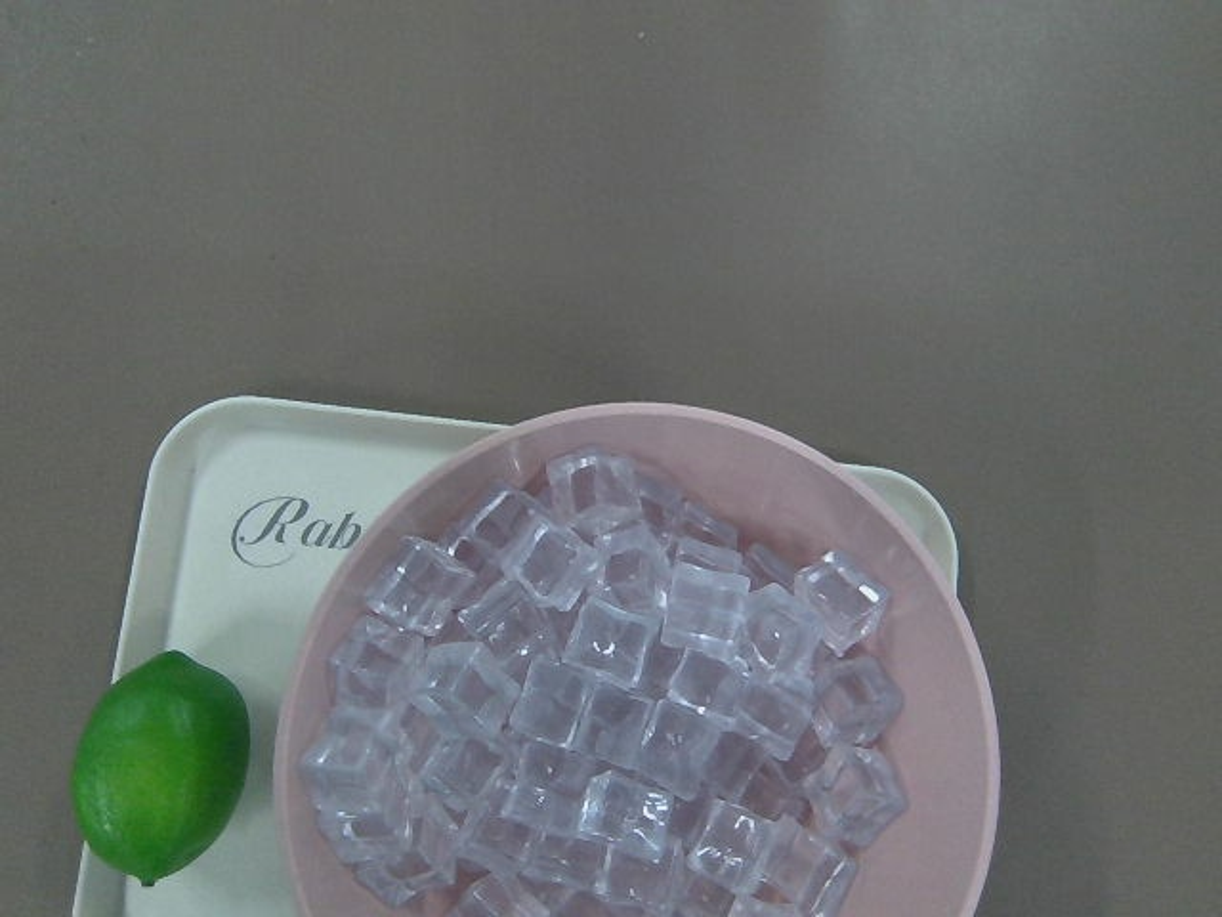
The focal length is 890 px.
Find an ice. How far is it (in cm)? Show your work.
Pixel: (850, 600)
Opposite edges: (817, 564), (869, 633)
Span in the image = sqrt((869 - 817)**2 + (633 - 564)**2) = 86 px
Physical span ~ 2.7 cm
Distance from the camera = focal length * physical span / span in the image = 890 * 2.7 / 86 = 27.9 cm
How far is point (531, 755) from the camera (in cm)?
27.3
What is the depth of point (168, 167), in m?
0.354
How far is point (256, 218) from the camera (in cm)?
35.4
